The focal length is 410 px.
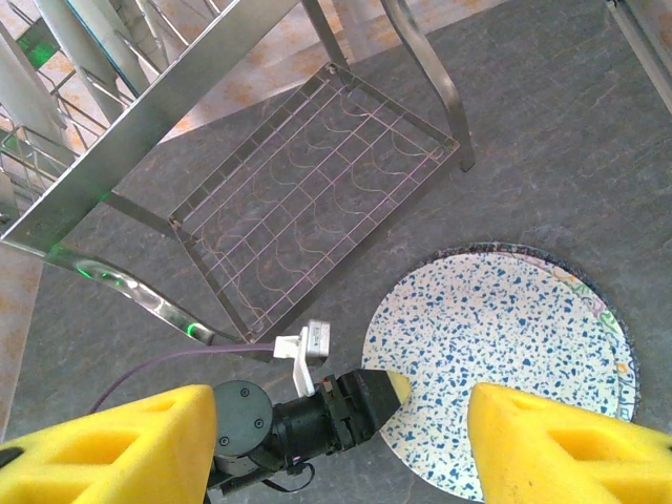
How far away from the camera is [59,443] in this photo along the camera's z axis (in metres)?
0.066

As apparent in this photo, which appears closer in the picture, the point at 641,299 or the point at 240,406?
the point at 240,406

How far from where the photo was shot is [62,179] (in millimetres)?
266

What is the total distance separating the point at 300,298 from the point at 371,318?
0.099 meters

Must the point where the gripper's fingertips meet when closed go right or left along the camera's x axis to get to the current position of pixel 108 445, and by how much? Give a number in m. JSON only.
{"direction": "left", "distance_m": 0.041}

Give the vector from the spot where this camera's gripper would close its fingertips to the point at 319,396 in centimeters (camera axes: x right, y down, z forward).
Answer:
(-2.0, 10.5, 29.4)

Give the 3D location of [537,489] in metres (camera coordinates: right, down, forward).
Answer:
(0.030, 0.037, 0.063)

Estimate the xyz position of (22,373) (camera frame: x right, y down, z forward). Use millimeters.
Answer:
(-590, 232, 754)

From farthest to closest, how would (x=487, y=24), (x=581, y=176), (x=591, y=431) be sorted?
(x=487, y=24) > (x=581, y=176) > (x=591, y=431)

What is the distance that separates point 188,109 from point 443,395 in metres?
0.380

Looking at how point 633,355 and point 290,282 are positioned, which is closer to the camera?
point 633,355

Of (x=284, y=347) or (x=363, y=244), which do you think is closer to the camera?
(x=284, y=347)

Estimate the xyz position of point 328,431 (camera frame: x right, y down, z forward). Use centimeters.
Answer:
(-1.1, 17.0, 38.1)

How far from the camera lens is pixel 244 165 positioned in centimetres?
67.5

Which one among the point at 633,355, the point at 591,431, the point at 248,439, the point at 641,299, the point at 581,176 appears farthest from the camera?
the point at 581,176

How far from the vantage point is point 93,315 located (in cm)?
73.7

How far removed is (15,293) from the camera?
2.824 feet

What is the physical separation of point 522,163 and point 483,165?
0.159ft

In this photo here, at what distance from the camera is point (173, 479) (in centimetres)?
7.1

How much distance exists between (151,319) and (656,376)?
68.6 centimetres

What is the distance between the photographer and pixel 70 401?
68.3cm

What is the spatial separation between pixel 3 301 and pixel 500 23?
1.068 metres

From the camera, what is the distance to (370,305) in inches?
21.35

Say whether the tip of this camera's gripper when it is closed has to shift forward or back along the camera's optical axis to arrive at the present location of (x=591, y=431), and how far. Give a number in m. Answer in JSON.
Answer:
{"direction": "back", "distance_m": 0.024}

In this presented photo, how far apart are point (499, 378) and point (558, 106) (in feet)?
1.199

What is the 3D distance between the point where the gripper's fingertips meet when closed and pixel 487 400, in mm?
32

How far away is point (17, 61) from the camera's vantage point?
27.5 cm
